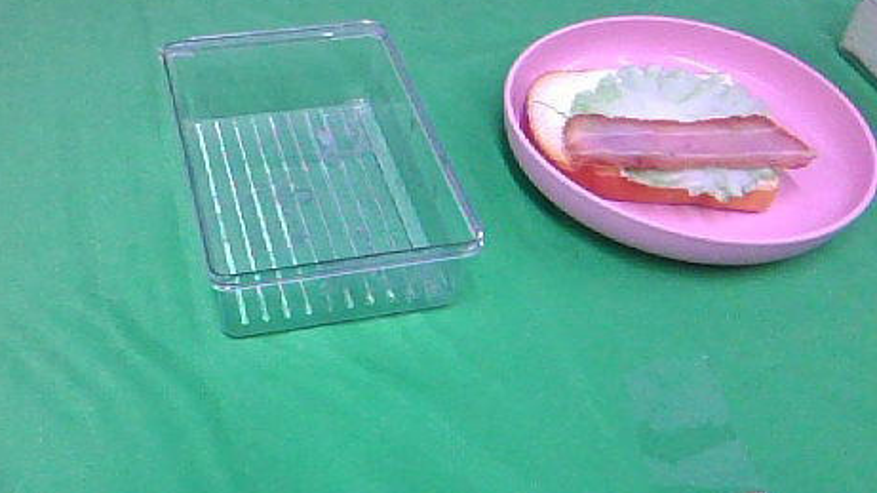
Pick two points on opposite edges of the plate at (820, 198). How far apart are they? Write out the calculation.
Real size ≈ 20.7 cm
Opposite edges: (505, 94), (875, 187)
Apparent size = √((875 − 505)² + (187 − 94)²) = 382 px
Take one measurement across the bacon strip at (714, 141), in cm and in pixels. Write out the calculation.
Real size ≈ 13.7 cm
Opposite edges: (564, 141), (803, 141)
Apparent size = 803 − 564 = 239 px
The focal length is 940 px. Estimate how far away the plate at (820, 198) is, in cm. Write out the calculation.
Depth = focal length × real size / apparent size = 940 × 20.7 / 382 = 50.9 cm
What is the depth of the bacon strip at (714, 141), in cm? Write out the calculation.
Depth = focal length × real size / apparent size = 940 × 13.7 / 239 = 53.9 cm
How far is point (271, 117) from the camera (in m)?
0.579
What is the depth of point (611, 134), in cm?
53.3
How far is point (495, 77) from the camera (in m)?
0.615
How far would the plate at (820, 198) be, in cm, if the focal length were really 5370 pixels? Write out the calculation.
Depth = focal length × real size / apparent size = 5370 × 20.7 / 382 = 291.0 cm
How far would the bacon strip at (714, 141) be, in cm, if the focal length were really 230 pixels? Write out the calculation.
Depth = focal length × real size / apparent size = 230 × 13.7 / 239 = 13.2 cm
